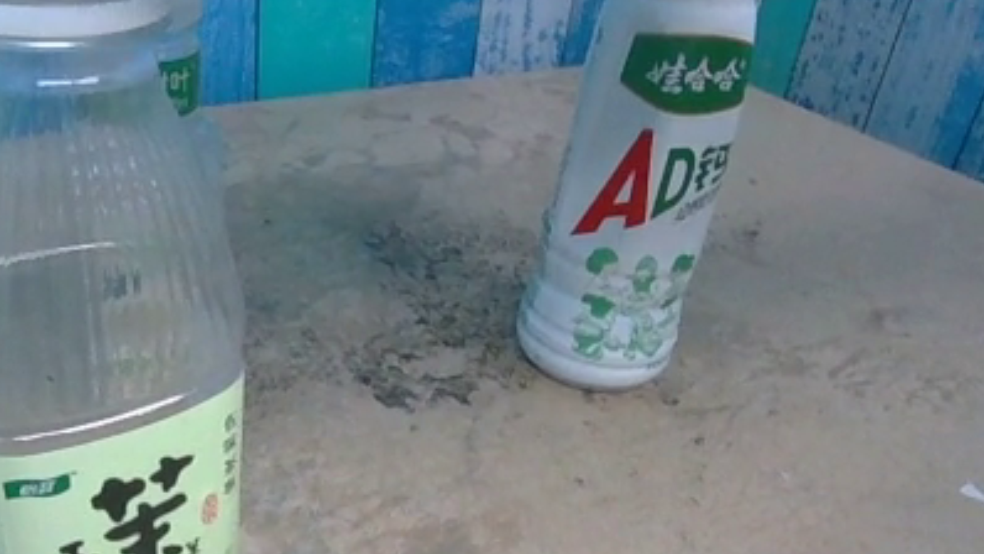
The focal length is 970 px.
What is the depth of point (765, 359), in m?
0.441
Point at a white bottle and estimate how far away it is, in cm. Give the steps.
Pixel: (626, 221)
Edges: (579, 101), (731, 142)
Size in pixels = √((731 - 579)² + (142 - 101)²) = 157 px
Real size ≈ 5.7 cm
Depth = focal length × real size / size in pixels = 970 × 5.7 / 157 = 35.2 cm
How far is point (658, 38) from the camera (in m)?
0.327
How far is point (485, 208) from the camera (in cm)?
54.5
